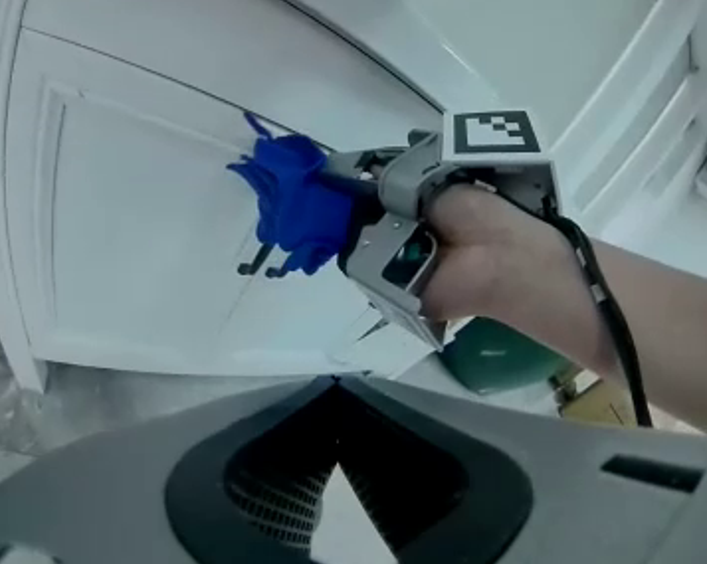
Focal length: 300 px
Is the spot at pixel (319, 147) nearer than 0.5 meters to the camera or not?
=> Yes.
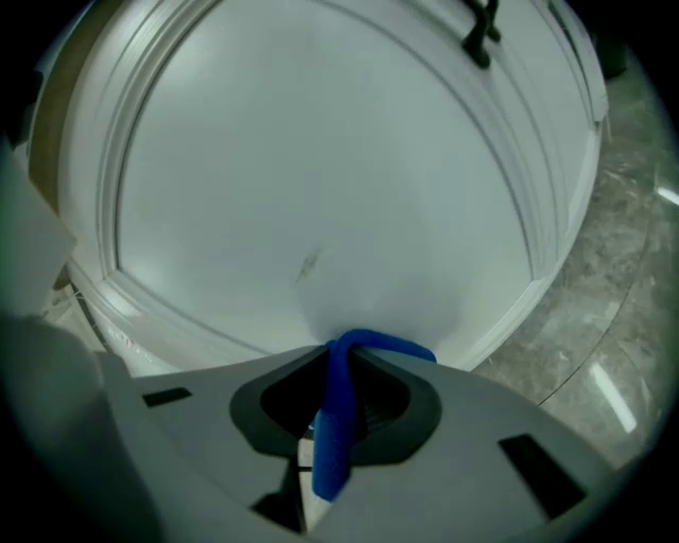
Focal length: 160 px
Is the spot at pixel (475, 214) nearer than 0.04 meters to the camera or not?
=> No.
